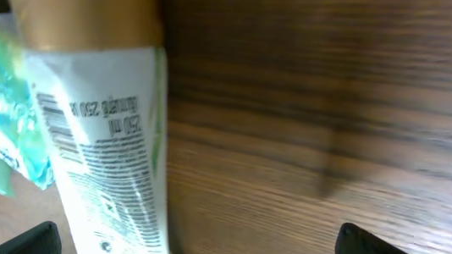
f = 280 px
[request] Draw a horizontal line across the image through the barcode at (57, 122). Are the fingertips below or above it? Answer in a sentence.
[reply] In the image, the fingertips are below the barcode at (57, 122).
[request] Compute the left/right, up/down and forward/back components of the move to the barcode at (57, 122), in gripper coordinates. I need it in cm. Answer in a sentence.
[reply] The fingertips will meet the barcode at (57, 122) after a gripper-frame move of 4.4 centimeters left, 3.9 centimeters up and 0.9 centimeters forward.
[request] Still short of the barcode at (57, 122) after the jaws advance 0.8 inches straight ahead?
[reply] no
